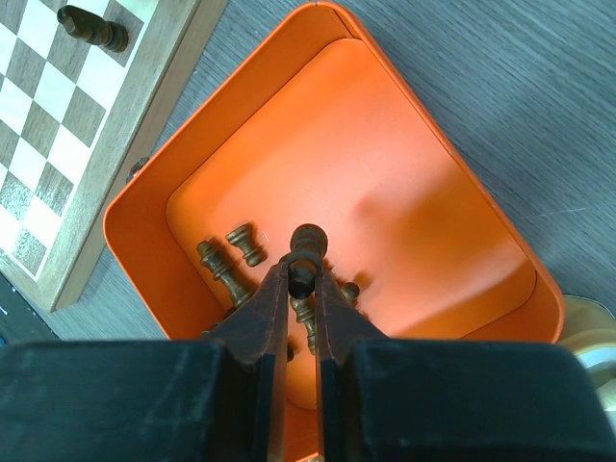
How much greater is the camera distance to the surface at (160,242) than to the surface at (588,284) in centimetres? 6.0 centimetres farther.
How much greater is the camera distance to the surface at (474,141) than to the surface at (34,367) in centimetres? 16.9 centimetres farther.
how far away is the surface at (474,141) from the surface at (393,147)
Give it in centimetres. Estimated: 4.3 centimetres.
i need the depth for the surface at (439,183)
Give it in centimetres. Close to 20.9 centimetres.
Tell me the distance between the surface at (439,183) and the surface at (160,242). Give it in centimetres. ~18.3 centimetres
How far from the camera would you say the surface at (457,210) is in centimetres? Roughly 20.8 centimetres from the viewpoint.
